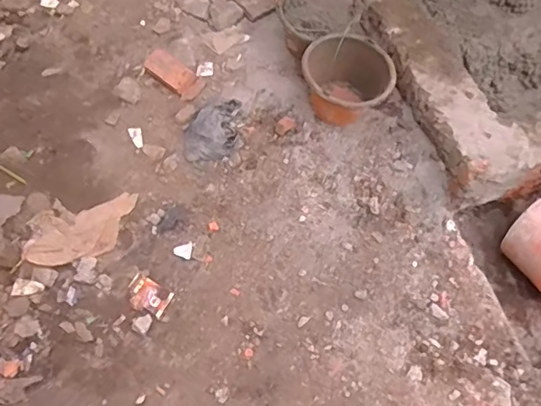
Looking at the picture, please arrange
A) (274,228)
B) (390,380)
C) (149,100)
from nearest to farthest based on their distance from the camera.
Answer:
(390,380) < (274,228) < (149,100)

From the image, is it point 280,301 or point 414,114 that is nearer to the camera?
point 280,301

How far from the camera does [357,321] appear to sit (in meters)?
1.325

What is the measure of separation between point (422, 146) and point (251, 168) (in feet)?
1.587

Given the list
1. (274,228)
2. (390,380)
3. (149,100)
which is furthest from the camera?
(149,100)

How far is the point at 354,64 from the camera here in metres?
1.560

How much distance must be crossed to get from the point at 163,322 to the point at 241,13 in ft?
3.260

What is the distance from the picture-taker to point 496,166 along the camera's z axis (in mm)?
1349

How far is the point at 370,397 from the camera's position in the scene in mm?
1253

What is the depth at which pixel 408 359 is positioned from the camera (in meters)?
1.274

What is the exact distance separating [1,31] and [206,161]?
2.558 ft

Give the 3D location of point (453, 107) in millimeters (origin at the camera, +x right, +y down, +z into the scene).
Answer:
(482, -250, 1399)

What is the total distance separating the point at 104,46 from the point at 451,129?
106.2 cm

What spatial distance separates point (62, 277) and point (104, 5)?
89.8cm

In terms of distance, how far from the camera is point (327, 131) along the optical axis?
5.029ft

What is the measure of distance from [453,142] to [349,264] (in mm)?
415

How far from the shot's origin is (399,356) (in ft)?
4.182

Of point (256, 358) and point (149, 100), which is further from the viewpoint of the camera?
point (149, 100)

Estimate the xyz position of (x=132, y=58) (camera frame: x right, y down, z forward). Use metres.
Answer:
(-0.428, -0.446, 1.624)

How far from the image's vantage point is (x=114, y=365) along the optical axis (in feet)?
4.117

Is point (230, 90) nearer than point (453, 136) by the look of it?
No

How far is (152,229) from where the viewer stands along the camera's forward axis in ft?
4.617

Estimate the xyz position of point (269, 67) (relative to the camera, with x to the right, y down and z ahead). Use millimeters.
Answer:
(-6, -411, 1600)
